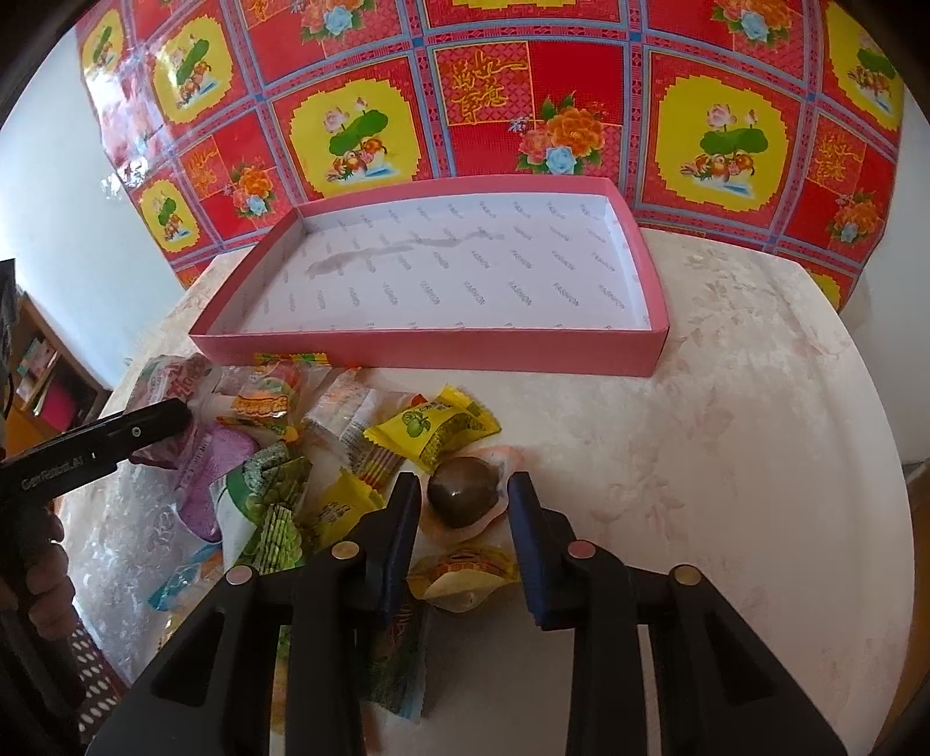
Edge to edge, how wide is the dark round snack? Approximately 2.6 cm
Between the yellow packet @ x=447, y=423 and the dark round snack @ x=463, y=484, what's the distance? Approximately 2.7 cm
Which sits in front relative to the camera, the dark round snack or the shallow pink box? The dark round snack
